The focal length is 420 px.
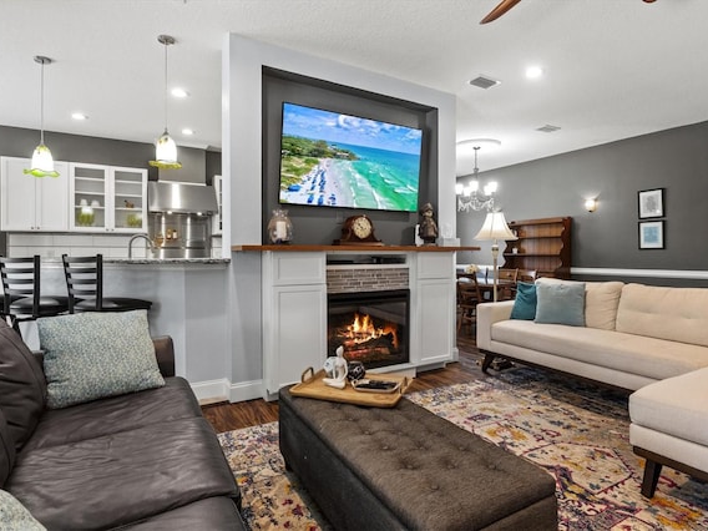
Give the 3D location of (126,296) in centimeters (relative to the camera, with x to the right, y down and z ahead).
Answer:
(-175, 24, 328)

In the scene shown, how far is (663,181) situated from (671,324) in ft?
12.0

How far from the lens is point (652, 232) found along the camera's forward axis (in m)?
5.79

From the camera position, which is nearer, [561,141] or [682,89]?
[682,89]

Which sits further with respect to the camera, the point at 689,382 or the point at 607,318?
the point at 607,318

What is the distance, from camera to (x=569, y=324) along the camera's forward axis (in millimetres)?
3559

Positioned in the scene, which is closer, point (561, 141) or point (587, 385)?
point (587, 385)

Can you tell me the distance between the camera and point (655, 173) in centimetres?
575

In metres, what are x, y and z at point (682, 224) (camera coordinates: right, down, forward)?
(4.34, -0.53, 5.48)

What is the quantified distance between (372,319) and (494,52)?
98.7 inches

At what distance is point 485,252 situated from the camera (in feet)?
27.6

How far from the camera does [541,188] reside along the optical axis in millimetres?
7394

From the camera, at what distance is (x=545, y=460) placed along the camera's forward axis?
2.24m

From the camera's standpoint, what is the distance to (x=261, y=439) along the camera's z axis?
2.57m

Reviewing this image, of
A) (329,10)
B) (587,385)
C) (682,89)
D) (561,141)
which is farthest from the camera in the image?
(561,141)

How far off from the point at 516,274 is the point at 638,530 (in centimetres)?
528

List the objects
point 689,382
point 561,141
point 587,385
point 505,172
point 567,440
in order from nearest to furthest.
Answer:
point 689,382 → point 567,440 → point 587,385 → point 561,141 → point 505,172

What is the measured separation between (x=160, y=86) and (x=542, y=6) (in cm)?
354

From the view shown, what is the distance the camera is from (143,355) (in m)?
2.11

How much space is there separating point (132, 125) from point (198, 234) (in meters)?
1.82

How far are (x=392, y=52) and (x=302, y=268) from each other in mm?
1974

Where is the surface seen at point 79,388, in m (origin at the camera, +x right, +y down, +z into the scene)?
(-1.22, 0.55, 1.89)

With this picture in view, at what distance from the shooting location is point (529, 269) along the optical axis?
7390 millimetres
